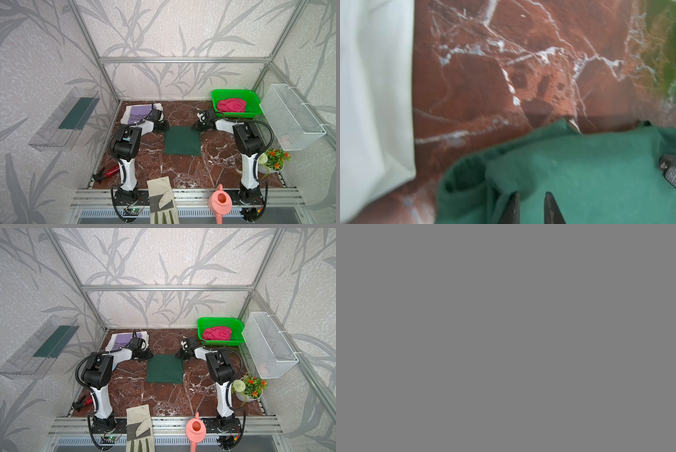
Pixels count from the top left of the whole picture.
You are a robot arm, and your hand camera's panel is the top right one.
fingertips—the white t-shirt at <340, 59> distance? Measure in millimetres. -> 106 mm.
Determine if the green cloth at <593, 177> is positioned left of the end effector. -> No.
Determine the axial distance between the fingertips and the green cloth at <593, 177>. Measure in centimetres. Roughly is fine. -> 3 cm.
